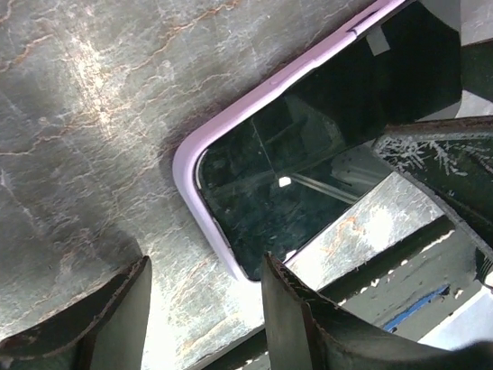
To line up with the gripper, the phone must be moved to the left in this image.
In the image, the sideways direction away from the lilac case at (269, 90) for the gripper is left.
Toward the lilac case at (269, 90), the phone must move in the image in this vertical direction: up.
